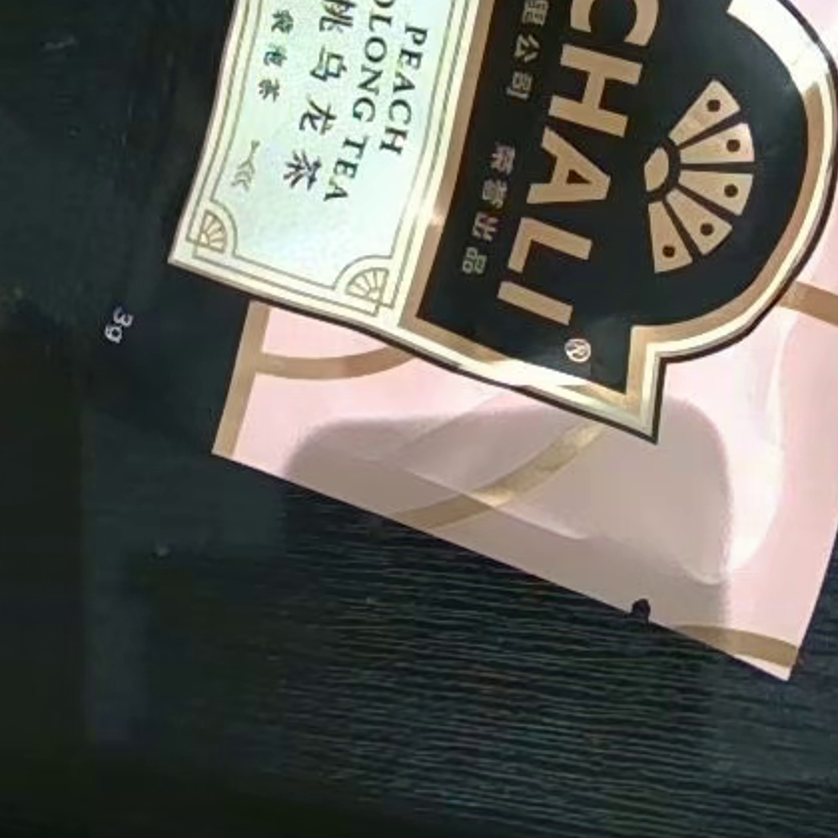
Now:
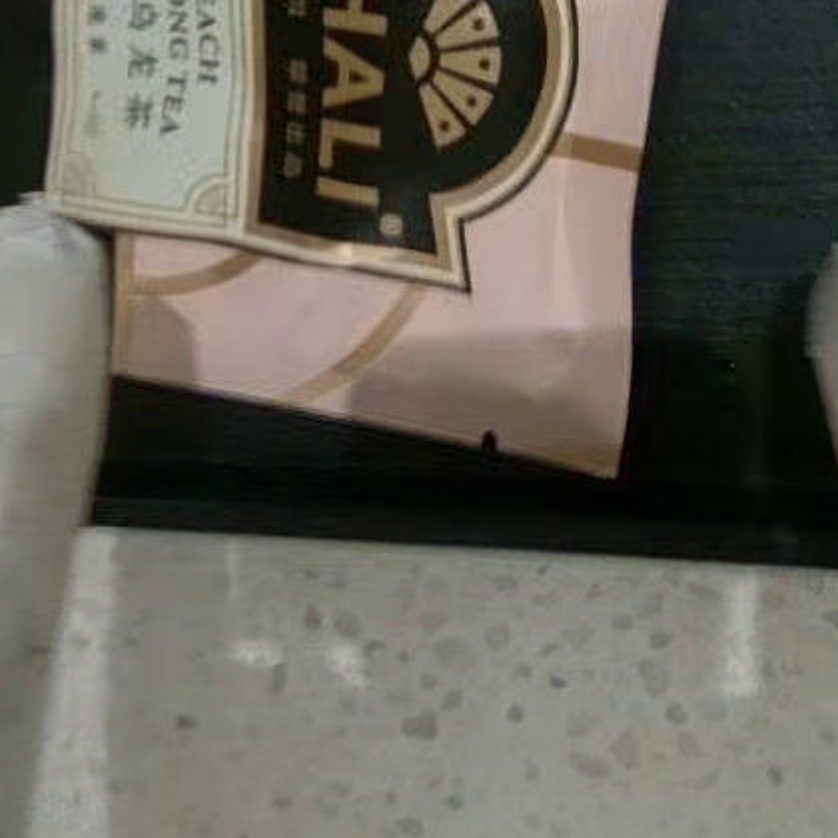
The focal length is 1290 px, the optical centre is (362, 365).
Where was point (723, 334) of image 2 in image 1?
[809, 828]
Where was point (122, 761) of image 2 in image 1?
out of view
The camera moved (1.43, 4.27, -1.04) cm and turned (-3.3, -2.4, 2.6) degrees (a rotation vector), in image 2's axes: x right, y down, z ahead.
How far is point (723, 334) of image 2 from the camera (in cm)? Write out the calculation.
Same point in image 1: (809, 828)
Lens distortion: small
Without the rotation = (809, 828) rotated by (3.3, 2.4, -2.6) degrees = (881, 731)
Disparity in y = 731 − 334 = 397 px
Pixels from centre = 731 − 365 = 366 px
Depth = (focal length × move down − pixels from centre × move ahead) ÷ disparity = (1290 × 4.27 − 366 × (-1.04)) ÷ 397 = (5508.3 − (-380.64)) ÷ 397 = 5888.94 ÷ 397 = 14.8 cm
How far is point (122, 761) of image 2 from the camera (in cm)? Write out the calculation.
Same point in image 1: out of view, so can't triangulate
Depth ≈ 19.3 cm
